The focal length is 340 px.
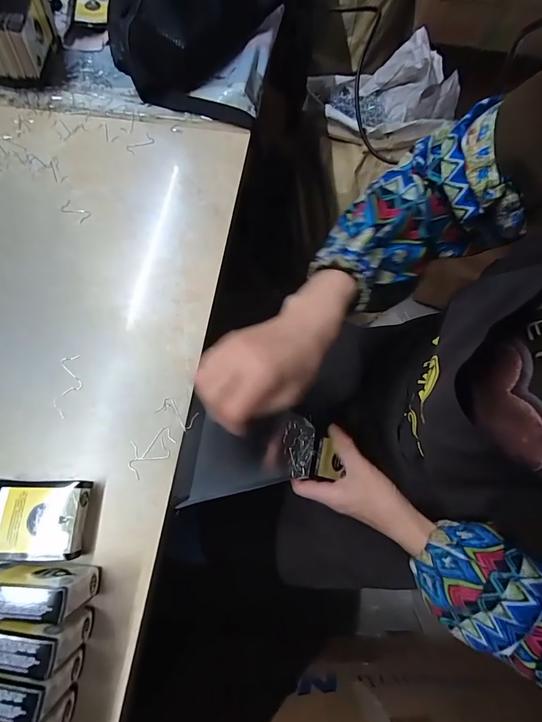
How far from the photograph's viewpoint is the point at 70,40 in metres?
0.475

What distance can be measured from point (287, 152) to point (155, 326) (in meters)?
0.610

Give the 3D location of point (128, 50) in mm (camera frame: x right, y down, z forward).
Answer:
(-166, -358, 392)

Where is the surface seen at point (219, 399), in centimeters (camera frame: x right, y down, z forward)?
(-4.2, 3.1, 27.2)

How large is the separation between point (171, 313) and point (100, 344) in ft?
0.244

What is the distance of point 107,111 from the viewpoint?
0.433 m

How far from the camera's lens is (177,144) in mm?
425

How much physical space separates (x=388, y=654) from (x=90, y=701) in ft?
1.801

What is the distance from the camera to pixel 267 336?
29.0cm

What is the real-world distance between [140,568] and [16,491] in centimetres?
11.3

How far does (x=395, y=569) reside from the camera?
0.424m

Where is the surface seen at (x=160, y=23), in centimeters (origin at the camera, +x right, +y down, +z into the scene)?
(-13.5, -40.5, 41.0)

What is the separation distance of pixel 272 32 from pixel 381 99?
378 millimetres

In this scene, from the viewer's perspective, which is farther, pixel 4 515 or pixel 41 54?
pixel 41 54

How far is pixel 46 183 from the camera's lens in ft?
1.274

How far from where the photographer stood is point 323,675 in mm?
515

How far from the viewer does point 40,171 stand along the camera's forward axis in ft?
1.296

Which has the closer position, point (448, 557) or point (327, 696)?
point (448, 557)

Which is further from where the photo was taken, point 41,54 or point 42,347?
point 41,54

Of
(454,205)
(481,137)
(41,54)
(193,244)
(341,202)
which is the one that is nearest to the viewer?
(481,137)

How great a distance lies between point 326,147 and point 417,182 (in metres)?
0.519

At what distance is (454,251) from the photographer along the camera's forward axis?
38.4 centimetres

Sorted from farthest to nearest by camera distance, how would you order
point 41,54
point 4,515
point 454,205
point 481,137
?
point 41,54, point 454,205, point 481,137, point 4,515
